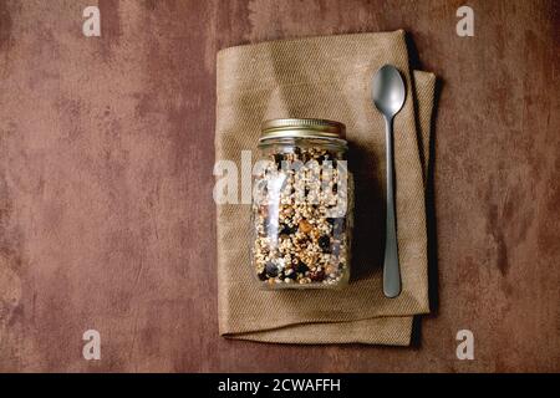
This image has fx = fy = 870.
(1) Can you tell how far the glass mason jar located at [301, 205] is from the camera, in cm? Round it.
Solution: roughly 69 cm
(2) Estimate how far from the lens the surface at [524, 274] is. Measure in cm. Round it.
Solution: roughly 77 cm
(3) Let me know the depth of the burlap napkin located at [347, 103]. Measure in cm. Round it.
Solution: roughly 75 cm
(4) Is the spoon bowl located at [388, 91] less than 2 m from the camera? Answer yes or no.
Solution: yes
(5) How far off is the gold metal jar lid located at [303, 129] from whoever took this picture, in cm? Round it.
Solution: roughly 70 cm
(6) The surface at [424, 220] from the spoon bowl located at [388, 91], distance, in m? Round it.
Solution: roughly 0.12 m
